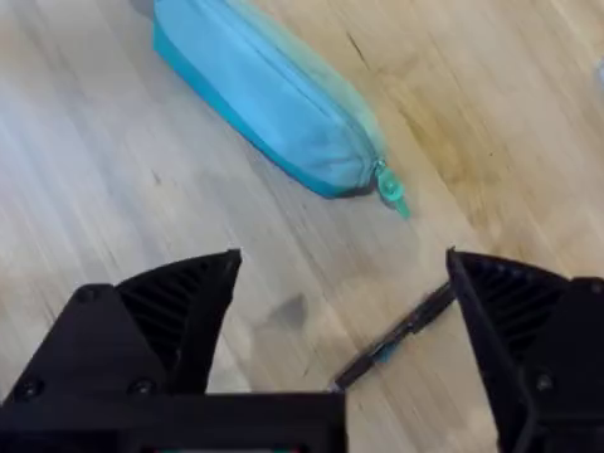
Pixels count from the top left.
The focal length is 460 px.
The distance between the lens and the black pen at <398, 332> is 14.7 inches.
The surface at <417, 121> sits 15.9 inches from the camera.
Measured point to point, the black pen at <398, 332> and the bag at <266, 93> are 8.4 inches apart.
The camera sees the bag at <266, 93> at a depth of 13.1 inches.
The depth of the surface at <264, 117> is 13.9 inches.
